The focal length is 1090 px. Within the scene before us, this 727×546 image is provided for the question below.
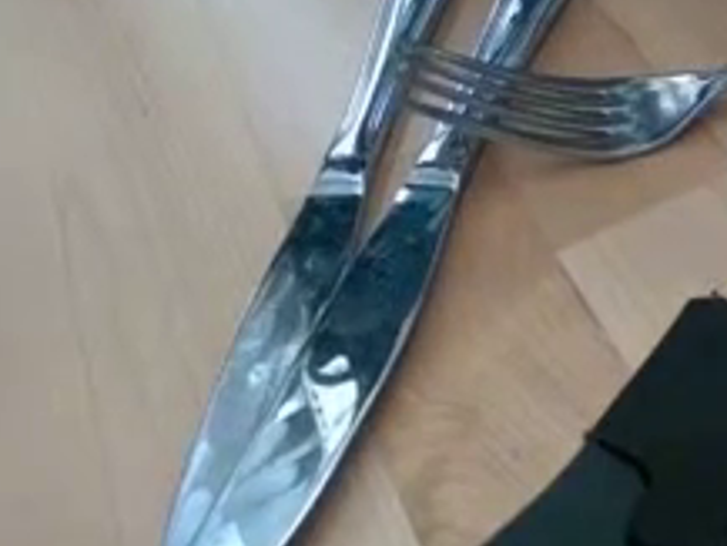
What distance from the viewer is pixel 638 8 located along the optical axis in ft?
0.908

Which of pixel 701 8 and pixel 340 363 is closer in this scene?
pixel 340 363

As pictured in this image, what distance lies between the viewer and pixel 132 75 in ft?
1.017

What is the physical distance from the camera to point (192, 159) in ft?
0.916

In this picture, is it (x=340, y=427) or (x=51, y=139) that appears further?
(x=51, y=139)

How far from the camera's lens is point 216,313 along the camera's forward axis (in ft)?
0.795

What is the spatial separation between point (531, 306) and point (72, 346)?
0.313 feet

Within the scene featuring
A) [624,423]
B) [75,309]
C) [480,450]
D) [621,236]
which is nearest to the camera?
[624,423]

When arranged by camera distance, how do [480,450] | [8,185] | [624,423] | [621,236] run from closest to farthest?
[624,423], [480,450], [621,236], [8,185]

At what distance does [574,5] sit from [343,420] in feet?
0.452

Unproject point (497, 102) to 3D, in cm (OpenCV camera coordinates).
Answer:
(3.2, -4.1, 26.1)

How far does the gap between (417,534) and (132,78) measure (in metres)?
0.165

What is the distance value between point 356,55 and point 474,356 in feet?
0.356

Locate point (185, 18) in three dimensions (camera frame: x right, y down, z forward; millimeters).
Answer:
(-48, -73, 324)

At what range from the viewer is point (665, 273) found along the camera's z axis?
0.710ft

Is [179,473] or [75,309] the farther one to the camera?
[75,309]

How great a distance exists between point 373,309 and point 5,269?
0.300 ft

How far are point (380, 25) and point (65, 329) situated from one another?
109 mm

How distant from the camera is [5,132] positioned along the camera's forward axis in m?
0.305

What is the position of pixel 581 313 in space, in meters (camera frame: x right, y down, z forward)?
(0.043, 0.008, 0.215)

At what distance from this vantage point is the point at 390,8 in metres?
0.296

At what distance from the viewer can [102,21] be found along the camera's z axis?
0.332 meters

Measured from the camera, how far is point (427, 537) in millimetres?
193
